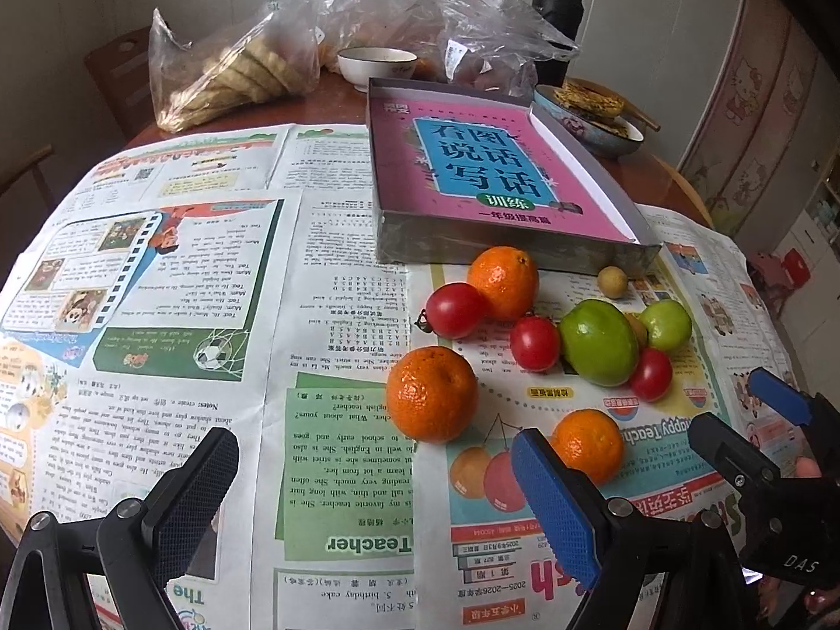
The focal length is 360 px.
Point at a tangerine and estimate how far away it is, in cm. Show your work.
Pixel: (432, 390)
Edge pixels: (431, 346), (431, 442)
Size in the image = 442 − 346 = 96 px
True size ≈ 4.0 cm
Depth = focal length × true size ÷ size in the image = 360 × 4.0 ÷ 96 = 15.0 cm
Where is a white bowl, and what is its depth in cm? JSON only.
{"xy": [361, 63], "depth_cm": 37.6}
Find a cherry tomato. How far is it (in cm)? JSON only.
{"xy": [532, 340], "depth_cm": 17.4}
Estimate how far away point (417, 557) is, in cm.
13.0
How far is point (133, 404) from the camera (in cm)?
15.8
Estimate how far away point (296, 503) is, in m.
0.14
